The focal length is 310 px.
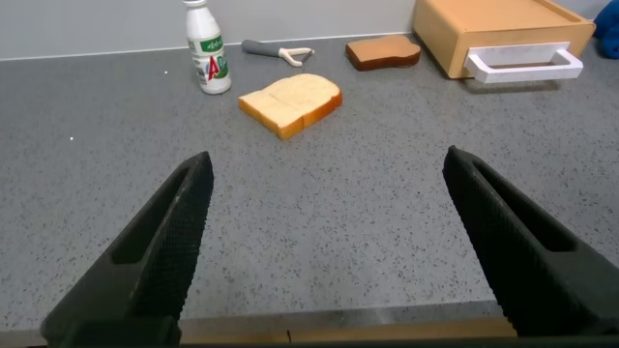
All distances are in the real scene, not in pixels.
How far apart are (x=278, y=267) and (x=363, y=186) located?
133 millimetres

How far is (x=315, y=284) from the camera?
27.3cm

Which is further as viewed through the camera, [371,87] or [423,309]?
[371,87]

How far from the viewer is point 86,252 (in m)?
0.306

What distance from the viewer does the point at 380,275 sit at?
10.89 inches

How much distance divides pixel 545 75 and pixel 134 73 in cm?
67.2

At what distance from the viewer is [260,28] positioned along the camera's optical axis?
2.084 ft

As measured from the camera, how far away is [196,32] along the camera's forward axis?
17.40 inches

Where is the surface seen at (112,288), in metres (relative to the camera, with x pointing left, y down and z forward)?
(0.040, 0.024, 0.066)

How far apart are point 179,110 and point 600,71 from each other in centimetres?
67.7

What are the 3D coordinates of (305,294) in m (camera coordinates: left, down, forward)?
(-0.001, 0.104, 0.267)

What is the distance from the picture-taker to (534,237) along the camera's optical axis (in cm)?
7.7

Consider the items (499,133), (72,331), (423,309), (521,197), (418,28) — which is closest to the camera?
(72,331)

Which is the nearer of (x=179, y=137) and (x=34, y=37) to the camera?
(x=179, y=137)

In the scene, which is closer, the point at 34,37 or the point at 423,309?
the point at 423,309

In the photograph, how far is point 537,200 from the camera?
327 mm

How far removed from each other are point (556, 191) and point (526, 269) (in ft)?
1.107

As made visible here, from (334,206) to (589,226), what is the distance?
24.9 centimetres

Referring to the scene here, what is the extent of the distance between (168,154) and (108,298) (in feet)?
1.228

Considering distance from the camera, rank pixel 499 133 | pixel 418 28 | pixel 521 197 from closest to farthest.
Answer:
1. pixel 521 197
2. pixel 499 133
3. pixel 418 28

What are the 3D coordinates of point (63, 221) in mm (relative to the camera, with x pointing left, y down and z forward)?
(260, 53, 335)

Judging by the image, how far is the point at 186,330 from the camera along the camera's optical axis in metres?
0.262

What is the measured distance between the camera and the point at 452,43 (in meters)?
0.478
